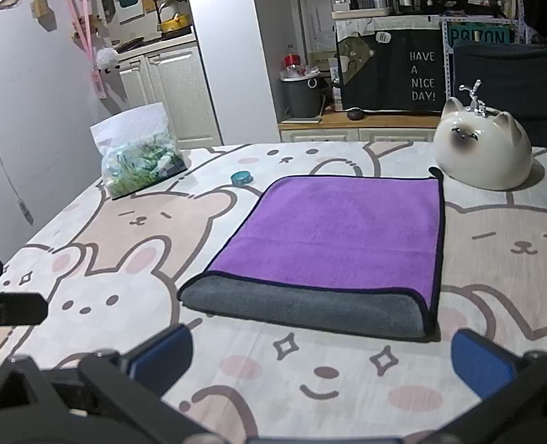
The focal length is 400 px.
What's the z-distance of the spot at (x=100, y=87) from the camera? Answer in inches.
49.0
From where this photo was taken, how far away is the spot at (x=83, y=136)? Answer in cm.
122.1
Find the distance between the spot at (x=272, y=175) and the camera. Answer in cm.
73.6
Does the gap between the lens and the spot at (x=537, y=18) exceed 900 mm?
Yep
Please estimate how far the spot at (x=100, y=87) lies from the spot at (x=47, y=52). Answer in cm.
25.1
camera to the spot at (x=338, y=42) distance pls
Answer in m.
2.133
